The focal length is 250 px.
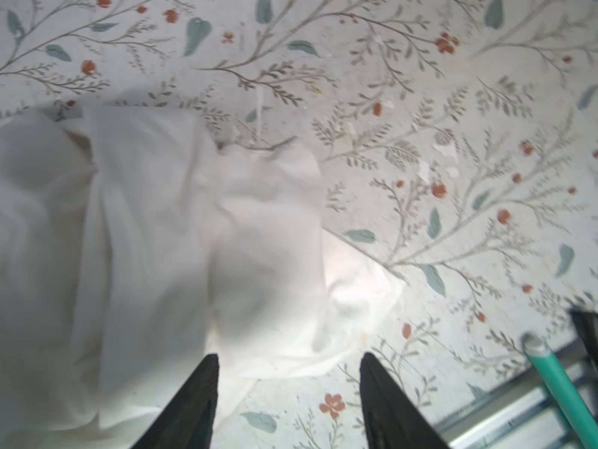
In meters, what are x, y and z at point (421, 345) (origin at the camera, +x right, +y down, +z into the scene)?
(0.097, 0.091, 0.206)

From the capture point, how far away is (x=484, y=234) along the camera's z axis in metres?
0.212

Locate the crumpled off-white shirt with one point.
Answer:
(161, 233)

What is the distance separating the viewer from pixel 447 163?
8.37 inches

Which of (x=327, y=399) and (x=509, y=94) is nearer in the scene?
(x=327, y=399)

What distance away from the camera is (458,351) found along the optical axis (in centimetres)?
20.7

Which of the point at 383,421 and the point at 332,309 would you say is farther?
the point at 332,309

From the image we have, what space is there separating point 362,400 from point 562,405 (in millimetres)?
220

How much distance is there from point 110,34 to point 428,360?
13.99 inches

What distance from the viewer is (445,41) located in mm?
217

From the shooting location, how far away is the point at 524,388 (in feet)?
0.688

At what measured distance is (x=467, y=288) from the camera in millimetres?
210

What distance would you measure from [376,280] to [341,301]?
31mm

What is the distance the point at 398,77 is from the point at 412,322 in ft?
0.615

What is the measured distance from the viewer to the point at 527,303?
213mm

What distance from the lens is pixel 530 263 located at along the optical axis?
0.214m

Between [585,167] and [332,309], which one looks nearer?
[332,309]

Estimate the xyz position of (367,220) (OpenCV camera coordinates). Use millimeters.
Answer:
(55, -3, 206)
